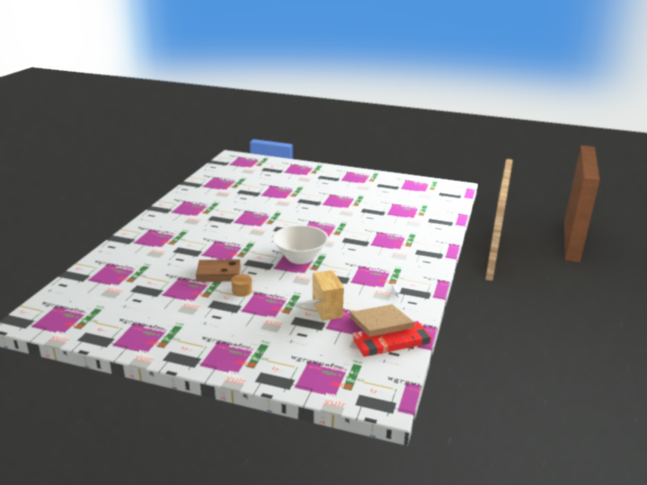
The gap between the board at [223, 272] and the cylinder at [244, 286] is 1.8 cm.
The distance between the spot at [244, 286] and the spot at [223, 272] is 7.6 cm.
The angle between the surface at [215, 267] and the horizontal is 1 degree.
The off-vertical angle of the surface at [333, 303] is 0 degrees.
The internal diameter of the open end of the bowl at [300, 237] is 11.1 cm.
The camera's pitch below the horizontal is 28 degrees.
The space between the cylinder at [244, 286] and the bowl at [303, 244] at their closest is 10.0 cm.
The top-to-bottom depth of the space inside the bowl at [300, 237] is 4.6 cm.
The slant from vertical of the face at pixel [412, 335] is 89 degrees.
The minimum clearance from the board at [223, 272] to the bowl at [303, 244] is 7.8 cm.
